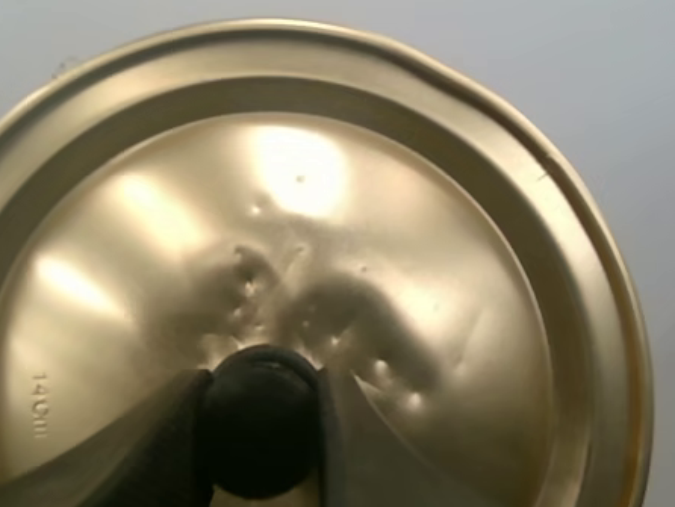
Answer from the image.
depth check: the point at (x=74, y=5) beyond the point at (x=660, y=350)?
No.
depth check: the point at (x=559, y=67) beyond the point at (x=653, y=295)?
No.
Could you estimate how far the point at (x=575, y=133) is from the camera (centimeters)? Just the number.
44.8
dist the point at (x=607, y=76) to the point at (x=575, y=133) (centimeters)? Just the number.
4.9
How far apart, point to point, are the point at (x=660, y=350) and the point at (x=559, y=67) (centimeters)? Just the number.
25.9
